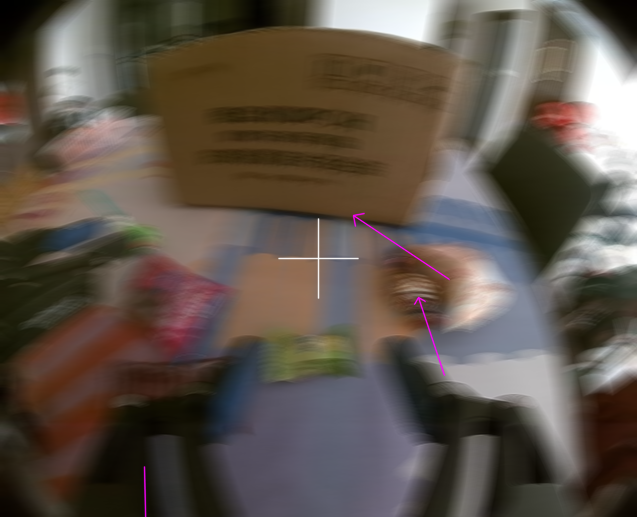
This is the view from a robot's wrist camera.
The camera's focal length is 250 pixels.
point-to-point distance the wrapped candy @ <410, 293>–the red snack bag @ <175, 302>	5.7 inches
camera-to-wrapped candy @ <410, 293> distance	5.8 inches
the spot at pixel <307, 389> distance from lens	4.9 inches
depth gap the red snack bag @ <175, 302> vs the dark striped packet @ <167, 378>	0.8 inches
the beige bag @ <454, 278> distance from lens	5.3 inches
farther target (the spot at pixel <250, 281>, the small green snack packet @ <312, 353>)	the spot at pixel <250, 281>
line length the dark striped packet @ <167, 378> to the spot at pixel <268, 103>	7.0 inches
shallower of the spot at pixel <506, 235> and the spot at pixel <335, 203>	the spot at pixel <335, 203>
